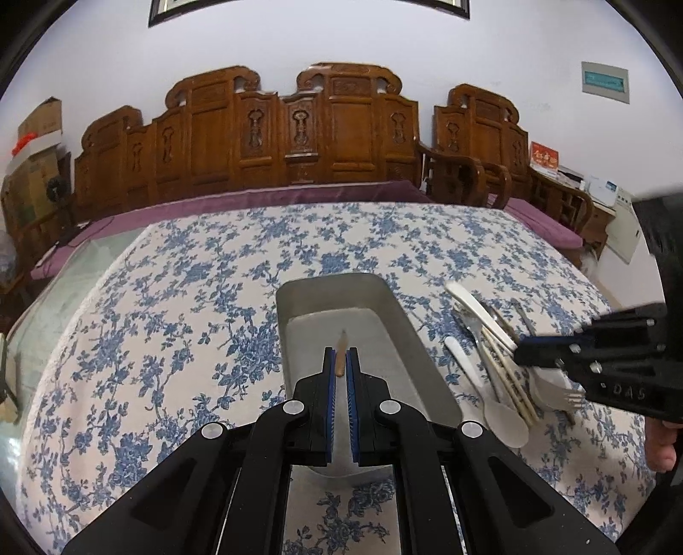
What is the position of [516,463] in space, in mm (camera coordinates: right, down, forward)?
(46, 45, 46)

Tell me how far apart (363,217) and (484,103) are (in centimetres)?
129.1

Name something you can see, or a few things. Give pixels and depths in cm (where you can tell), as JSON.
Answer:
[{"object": "tablecloth", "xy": [171, 299], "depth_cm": 33.5}, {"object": "tray", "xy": [418, 354], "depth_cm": 23.2}, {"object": "chopstick", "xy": [342, 352]}]

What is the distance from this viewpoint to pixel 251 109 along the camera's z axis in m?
0.996

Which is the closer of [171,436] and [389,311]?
[171,436]

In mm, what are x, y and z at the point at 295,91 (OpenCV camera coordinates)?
(-224, -980, 1008)

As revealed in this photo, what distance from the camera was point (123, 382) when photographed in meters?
0.215

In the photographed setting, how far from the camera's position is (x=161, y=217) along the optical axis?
919 millimetres

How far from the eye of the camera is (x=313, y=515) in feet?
0.473

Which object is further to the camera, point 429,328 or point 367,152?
point 367,152

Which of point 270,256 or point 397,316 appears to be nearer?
point 397,316

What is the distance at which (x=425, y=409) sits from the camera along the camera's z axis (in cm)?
22.0

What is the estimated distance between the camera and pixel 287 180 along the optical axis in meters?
1.160

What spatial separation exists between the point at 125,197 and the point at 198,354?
1.430 meters

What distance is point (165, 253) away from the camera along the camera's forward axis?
447 millimetres

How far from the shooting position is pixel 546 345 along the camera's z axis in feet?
0.421

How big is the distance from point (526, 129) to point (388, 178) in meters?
1.067

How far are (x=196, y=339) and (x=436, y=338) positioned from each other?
0.948 ft
